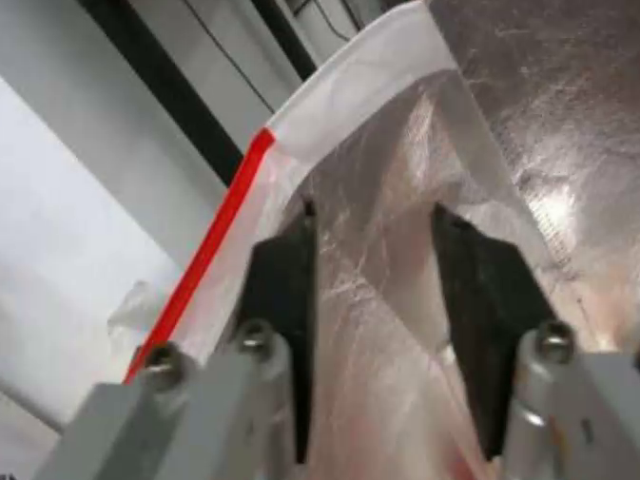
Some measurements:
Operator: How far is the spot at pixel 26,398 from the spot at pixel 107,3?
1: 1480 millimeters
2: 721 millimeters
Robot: 2
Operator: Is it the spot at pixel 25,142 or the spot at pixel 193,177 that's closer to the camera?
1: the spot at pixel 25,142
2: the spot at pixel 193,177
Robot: 1
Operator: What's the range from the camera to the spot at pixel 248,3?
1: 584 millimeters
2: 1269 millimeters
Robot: 2
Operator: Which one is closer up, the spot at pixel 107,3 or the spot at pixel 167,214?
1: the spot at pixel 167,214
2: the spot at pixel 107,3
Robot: 2
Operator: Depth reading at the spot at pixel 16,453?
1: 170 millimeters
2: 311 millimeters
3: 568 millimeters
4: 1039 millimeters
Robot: 4
